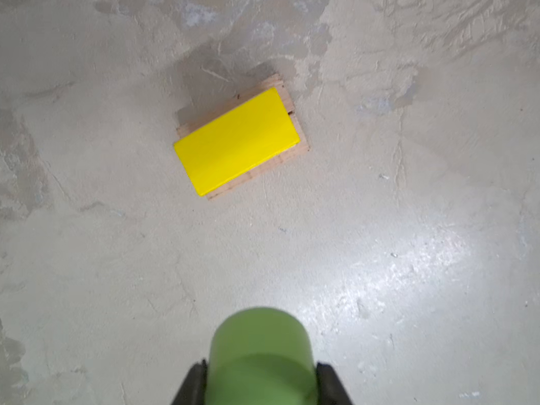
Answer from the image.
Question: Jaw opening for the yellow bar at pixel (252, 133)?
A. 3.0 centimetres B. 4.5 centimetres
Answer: A. 3.0 centimetres

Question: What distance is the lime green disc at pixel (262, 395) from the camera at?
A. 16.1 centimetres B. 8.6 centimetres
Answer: B. 8.6 centimetres

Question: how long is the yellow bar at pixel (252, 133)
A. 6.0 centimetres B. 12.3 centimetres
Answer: A. 6.0 centimetres

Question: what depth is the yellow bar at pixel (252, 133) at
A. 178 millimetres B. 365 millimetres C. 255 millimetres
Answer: A. 178 millimetres

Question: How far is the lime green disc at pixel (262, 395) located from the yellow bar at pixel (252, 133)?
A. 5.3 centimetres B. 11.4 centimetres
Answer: B. 11.4 centimetres

